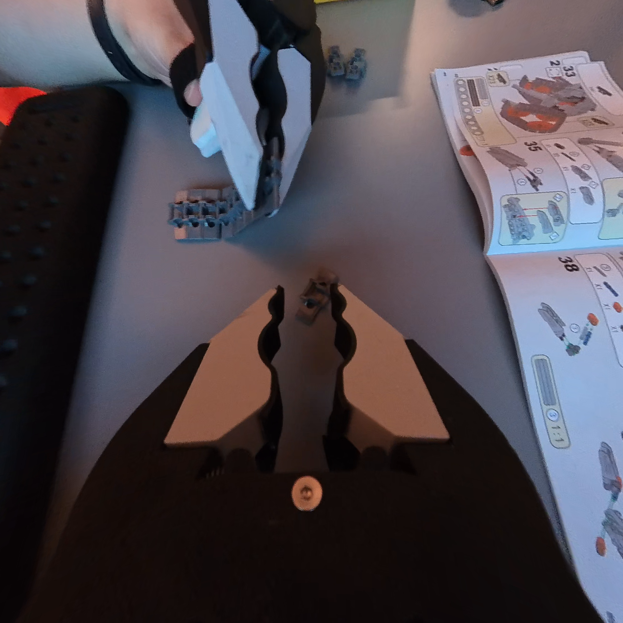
the surface at column 155, row 342 depth estimate (m): 0.173
est. distance the surface at column 72, row 562 to the surface at column 130, row 261 (m): 0.194
the surface at column 130, row 261 observed depth (m): 0.194
the surface at column 548, row 274 vs the surface at column 413, row 581 farther: surface at column 548, row 274
distance the surface at column 348, row 100 to the surface at column 155, row 342 (m): 0.252
the surface at column 348, row 100 vs the surface at column 72, row 562 farther: surface at column 348, row 100
the surface at column 200, row 221 depth estimate (m): 0.190
